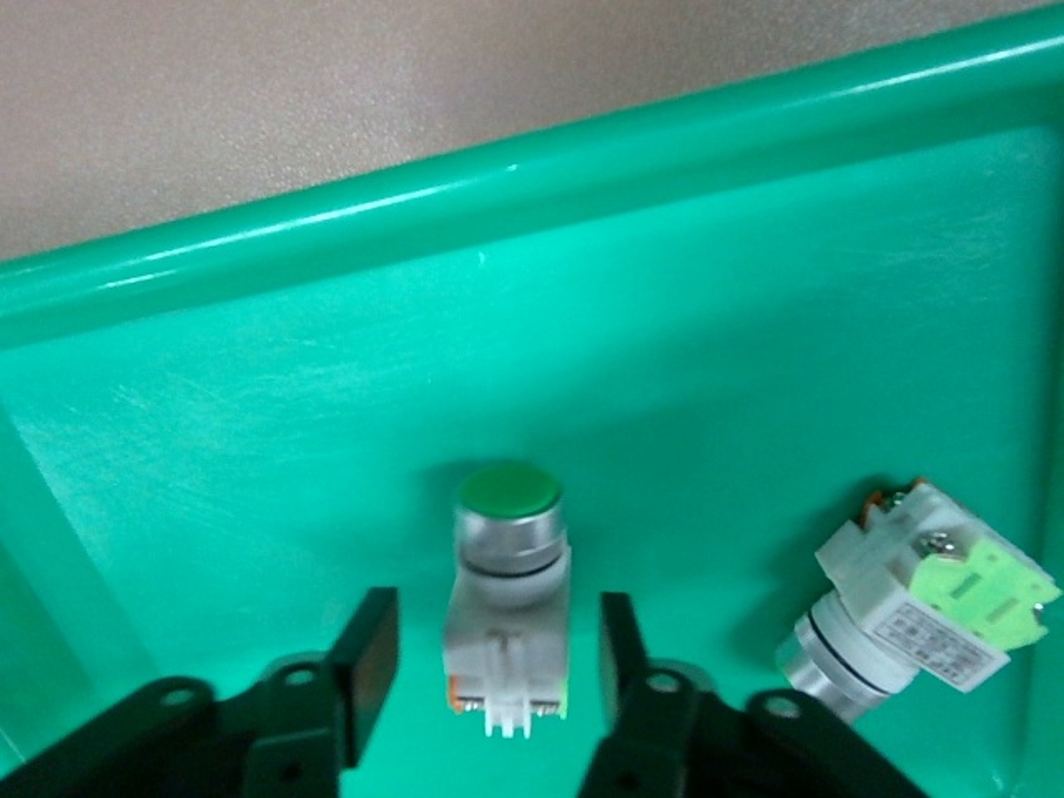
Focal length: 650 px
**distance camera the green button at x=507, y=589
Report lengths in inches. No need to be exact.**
About 6 inches

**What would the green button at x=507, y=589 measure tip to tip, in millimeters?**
About 68 millimeters

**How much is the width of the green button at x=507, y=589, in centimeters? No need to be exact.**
About 3 centimeters

